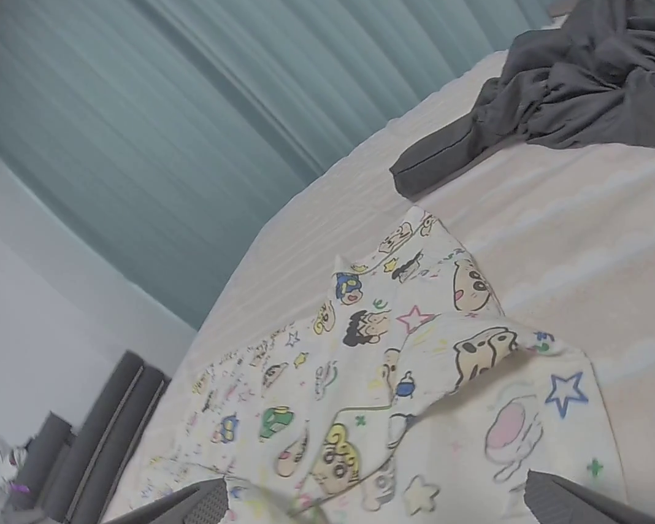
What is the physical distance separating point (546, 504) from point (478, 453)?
90mm

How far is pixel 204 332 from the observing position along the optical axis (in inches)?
35.72

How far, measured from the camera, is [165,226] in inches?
78.51

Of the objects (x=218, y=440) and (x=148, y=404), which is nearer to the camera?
(x=218, y=440)

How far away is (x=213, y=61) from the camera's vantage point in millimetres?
1414

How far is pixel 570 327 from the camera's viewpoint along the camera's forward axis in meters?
0.150

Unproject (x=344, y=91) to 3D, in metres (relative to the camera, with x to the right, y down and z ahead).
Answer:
(0.064, -0.776, 1.396)

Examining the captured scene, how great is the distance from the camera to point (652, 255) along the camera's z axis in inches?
5.39

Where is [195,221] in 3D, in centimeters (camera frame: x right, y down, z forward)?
(-81.3, -26.7, 194.4)

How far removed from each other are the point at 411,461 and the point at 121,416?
2226mm

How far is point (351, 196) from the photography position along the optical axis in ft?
2.456

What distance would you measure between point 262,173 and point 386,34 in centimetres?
89.5

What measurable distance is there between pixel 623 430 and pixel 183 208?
212.3 centimetres

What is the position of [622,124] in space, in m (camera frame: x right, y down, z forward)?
(0.259, -0.141, 0.211)

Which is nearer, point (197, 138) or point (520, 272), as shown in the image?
point (520, 272)

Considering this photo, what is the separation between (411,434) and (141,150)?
2070 millimetres

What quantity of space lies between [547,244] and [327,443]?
0.722ft

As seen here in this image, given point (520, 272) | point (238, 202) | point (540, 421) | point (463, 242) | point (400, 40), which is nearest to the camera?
point (540, 421)

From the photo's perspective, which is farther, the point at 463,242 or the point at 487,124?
the point at 487,124

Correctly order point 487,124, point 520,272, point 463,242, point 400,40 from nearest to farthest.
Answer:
point 520,272, point 463,242, point 487,124, point 400,40

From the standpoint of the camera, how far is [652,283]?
0.415 ft

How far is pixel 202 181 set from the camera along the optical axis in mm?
1791

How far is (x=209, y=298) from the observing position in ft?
7.561
